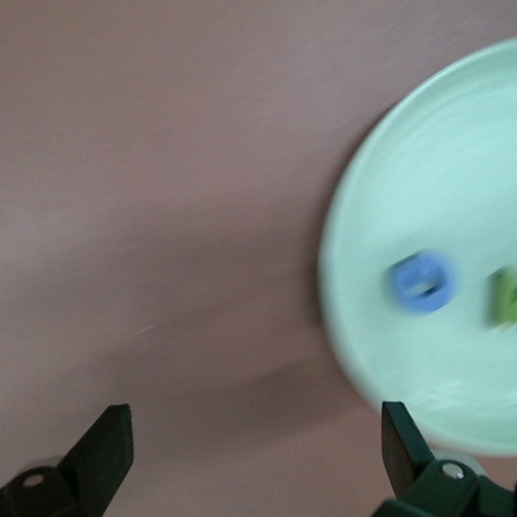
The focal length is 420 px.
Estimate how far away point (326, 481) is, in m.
0.249
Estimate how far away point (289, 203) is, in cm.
21.7
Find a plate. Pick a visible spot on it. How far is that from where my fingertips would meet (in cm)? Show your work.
Where the fingertips would meet: pixel (256, 410), depth ≈ 16.4 cm
Plate: pixel (369, 211), depth ≈ 20.8 cm
Forward = object depth - fingertip depth = 20.8 - 16.4 = 4.4 cm
Right of the fingertips ≈ 5.3 cm
Down from the fingertips ≈ -8.2 cm
Straight-line distance = √(forward² + right² + down²) = √(4.4² + 5.3² + (-8.2)²) = 10.7 cm
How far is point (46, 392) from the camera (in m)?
0.234
